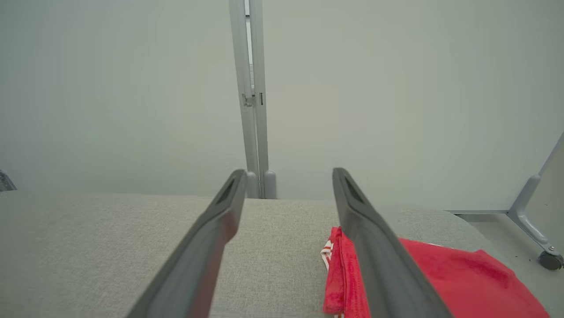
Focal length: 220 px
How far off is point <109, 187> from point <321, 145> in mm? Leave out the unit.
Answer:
757
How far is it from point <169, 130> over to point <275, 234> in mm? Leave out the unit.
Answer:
483
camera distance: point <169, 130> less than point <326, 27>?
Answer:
No
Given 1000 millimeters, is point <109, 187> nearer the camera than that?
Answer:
Yes
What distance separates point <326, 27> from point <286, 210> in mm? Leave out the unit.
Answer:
418
